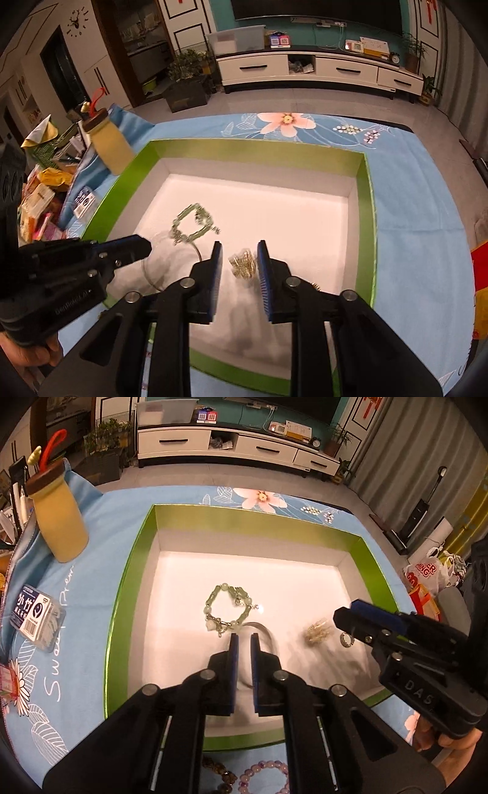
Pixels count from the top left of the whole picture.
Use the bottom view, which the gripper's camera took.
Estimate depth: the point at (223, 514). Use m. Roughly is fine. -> 0.18 meters
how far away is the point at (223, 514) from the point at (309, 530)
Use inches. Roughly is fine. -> 4 inches
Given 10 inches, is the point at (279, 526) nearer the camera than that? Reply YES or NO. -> YES
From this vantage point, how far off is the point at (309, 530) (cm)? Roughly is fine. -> 21 centimeters
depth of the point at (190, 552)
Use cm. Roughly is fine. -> 22 centimeters
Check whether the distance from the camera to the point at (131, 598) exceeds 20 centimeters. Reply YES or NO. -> NO
